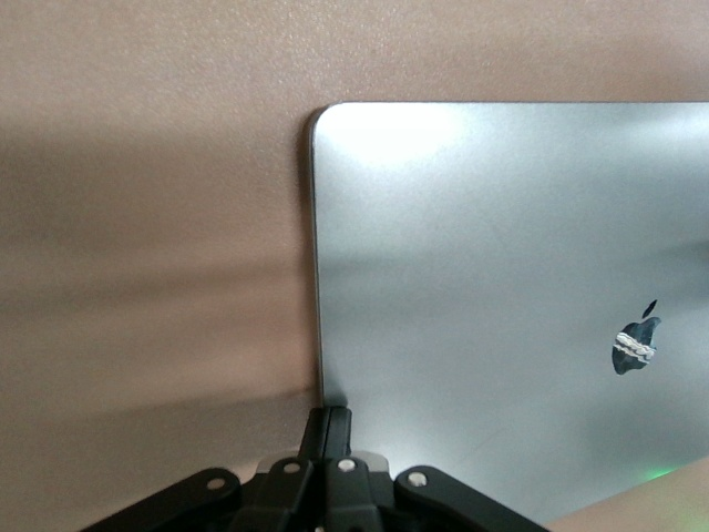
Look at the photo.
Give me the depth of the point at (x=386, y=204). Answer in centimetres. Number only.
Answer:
14.0
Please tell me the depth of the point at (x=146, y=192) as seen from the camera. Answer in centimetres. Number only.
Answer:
12.0
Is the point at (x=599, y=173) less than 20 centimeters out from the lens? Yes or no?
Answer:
yes
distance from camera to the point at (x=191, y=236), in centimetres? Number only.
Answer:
12.8
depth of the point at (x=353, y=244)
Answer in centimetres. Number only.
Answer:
14.1
